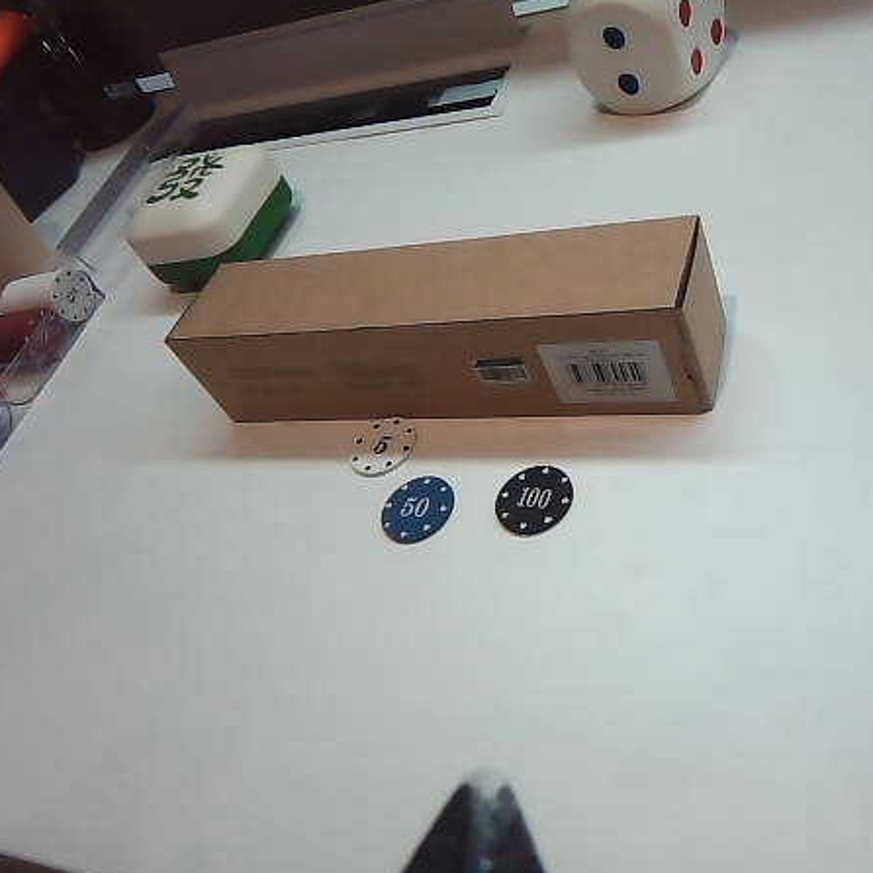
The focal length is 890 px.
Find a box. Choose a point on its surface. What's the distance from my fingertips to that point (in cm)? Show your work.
Where the fingertips would meet: pixel (484, 788), depth: about 9.6 cm
Box: pixel (597, 318), depth: about 39.1 cm
Forward = object depth - fingertip depth = 39.1 - 9.6 = 29.5 cm
Right of the fingertips: about 2.2 cm
Down from the fingertips: about -9.2 cm
Straight-line distance = sqrt(forward^2 + right^2 + down^2) = sqrt(29.5^2 + 2.2^2 + (-9.2)^2) = 31.0 cm
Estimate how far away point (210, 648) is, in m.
0.424
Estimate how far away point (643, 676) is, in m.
0.347
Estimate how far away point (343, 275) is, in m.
0.472
